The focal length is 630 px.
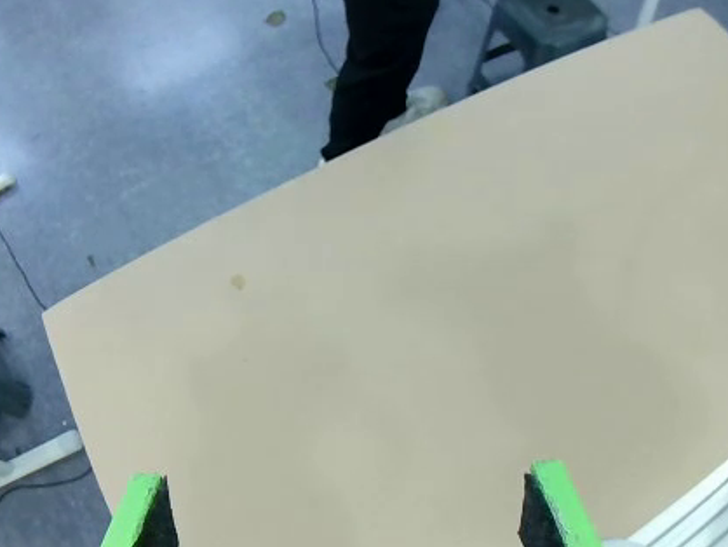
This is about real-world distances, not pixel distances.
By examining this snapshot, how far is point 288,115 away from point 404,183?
1300 mm

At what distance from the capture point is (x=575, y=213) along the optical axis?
797 millimetres

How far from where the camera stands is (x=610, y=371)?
702 mm

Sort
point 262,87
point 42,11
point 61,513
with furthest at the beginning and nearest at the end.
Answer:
point 42,11
point 262,87
point 61,513

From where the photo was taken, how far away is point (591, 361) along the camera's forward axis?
71.0 cm

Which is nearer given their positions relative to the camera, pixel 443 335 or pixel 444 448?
pixel 444 448

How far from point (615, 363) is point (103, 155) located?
183.7 centimetres

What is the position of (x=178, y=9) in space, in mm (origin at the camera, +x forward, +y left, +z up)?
(2321, 736, 1070)

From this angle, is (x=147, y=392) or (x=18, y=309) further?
(x=18, y=309)

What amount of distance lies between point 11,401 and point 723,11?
116.77 inches

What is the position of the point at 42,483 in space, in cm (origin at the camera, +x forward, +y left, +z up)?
(154.3, 90.1, -57.9)

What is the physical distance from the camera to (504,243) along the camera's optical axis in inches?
30.76

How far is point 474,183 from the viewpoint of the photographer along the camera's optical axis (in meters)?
0.822

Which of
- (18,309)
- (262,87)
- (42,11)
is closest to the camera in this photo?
(18,309)

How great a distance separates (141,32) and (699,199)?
85.61 inches

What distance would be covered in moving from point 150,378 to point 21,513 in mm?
1176

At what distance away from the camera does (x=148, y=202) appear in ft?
6.269

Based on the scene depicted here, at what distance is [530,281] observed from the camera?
758 mm

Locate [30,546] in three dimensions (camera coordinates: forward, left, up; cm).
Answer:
(146.2, 92.3, -74.3)

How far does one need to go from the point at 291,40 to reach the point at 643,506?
199.1 centimetres

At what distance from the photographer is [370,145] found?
856 millimetres

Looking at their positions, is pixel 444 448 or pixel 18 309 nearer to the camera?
pixel 444 448

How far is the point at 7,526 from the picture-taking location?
4.871 feet
